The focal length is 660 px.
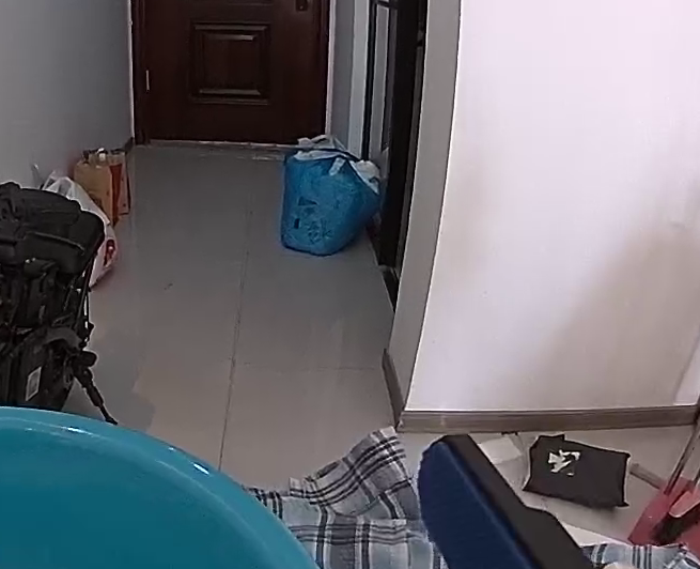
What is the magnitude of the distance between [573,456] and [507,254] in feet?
1.795

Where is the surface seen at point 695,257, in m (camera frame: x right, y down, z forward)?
(0.936, -0.057, 1.580)

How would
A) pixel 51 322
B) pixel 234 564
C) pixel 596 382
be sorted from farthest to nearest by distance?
pixel 596 382 > pixel 51 322 > pixel 234 564

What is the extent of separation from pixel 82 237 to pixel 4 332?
331 mm

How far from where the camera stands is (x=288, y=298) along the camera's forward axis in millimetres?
2305

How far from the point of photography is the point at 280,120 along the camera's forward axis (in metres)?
3.973

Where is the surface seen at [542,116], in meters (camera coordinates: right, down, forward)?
(0.442, -0.356, 1.389)

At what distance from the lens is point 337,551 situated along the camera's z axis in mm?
389

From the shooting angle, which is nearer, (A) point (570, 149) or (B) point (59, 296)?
(B) point (59, 296)

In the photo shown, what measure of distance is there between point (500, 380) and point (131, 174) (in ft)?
7.889

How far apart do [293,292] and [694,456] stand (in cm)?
146.5

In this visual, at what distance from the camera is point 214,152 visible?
3807 millimetres

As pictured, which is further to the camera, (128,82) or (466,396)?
(128,82)

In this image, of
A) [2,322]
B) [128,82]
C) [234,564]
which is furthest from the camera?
[128,82]

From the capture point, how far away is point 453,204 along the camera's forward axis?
1462 millimetres

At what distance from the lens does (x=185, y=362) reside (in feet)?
6.145

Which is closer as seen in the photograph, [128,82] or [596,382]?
[596,382]

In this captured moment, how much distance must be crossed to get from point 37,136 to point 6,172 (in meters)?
0.348

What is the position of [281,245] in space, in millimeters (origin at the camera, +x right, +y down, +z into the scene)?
(-281, -160, 2701)

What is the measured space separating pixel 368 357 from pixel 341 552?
1.632 m

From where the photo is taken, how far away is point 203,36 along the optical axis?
370.4 centimetres

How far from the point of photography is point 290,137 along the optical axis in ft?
13.219

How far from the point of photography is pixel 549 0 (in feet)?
4.190
